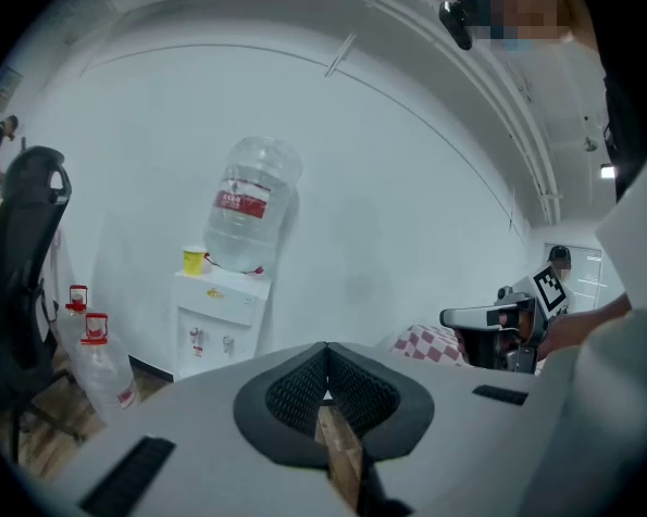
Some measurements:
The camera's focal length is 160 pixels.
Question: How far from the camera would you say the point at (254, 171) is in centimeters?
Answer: Roughly 45.6 centimetres.

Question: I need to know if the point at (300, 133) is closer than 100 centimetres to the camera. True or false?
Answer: True.

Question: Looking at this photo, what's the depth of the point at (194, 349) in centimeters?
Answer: I'd estimate 43.7 centimetres.

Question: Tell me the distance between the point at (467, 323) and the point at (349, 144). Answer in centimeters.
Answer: Looks like 91.9 centimetres.

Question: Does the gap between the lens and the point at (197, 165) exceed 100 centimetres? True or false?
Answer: False.

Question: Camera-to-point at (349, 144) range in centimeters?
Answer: 77.0 centimetres from the camera.

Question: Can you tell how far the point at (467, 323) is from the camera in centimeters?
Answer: It's about 16.1 centimetres away.

